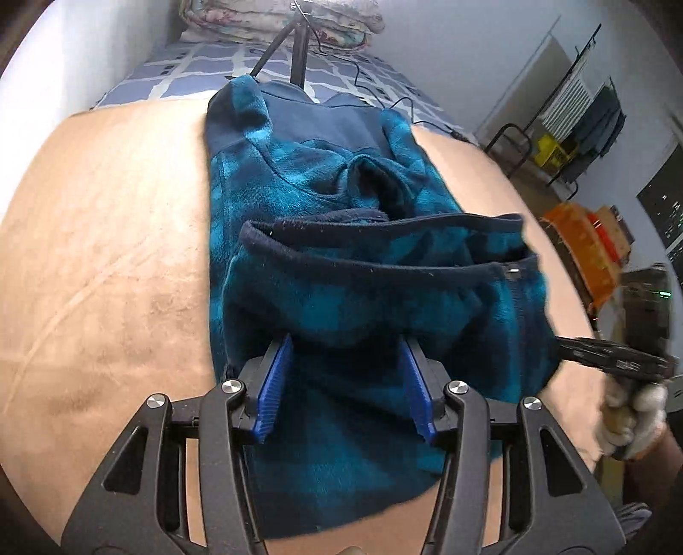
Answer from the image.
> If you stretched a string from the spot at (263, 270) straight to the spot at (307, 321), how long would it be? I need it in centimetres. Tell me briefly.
It's about 2.7 cm.
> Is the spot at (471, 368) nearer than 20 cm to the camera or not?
Yes
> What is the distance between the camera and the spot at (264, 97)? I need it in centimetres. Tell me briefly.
About 25.0 cm from the camera.
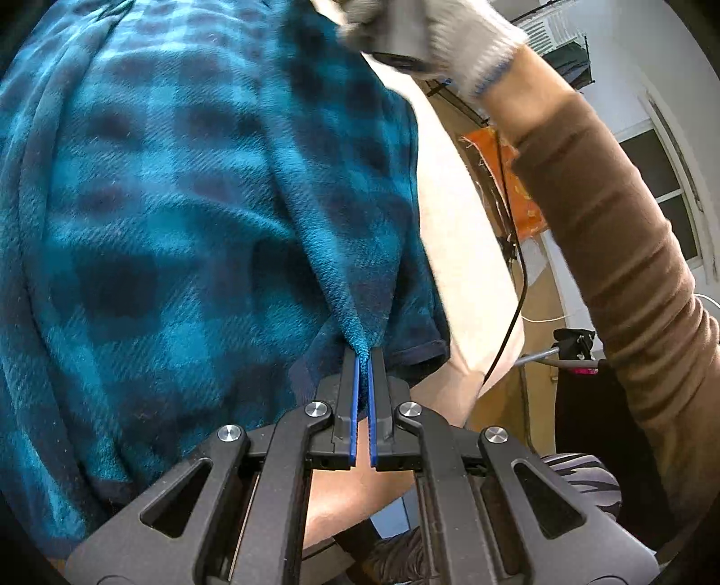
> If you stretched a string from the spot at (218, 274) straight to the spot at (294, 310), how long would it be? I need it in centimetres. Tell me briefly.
It's about 4.5 cm.
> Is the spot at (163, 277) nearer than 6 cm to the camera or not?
No
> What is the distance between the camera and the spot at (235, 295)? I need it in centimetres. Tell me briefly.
About 12.6 cm from the camera.
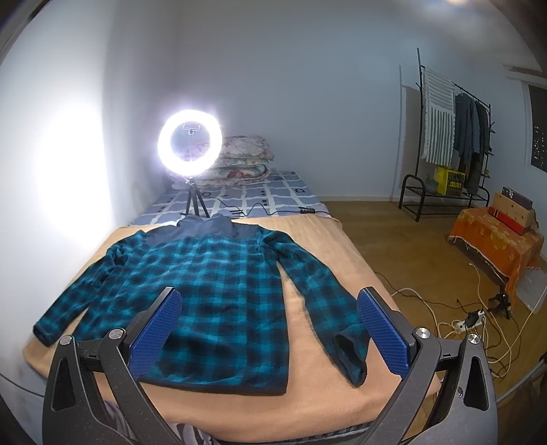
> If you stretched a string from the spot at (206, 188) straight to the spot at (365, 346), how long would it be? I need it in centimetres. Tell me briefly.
It's about 105.5 cm.
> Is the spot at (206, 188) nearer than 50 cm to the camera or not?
No
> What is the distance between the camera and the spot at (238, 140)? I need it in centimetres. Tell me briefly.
About 119.0 cm from the camera.
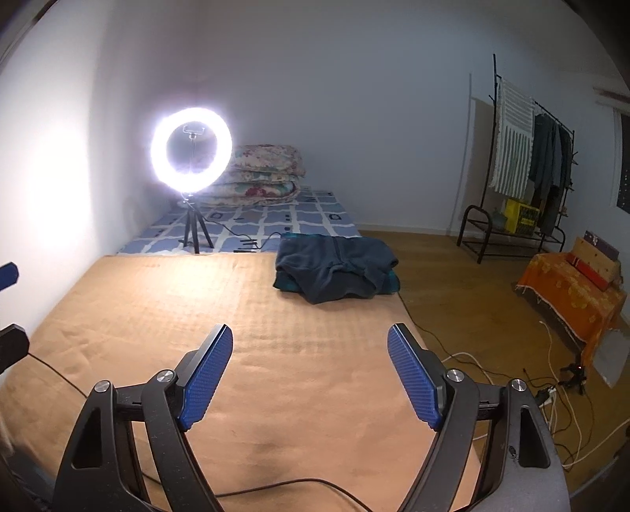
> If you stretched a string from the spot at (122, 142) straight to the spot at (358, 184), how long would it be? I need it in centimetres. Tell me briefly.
It's about 160.6 cm.
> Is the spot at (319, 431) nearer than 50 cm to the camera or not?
Yes
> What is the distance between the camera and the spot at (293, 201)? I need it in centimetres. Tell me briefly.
About 128.7 cm from the camera.
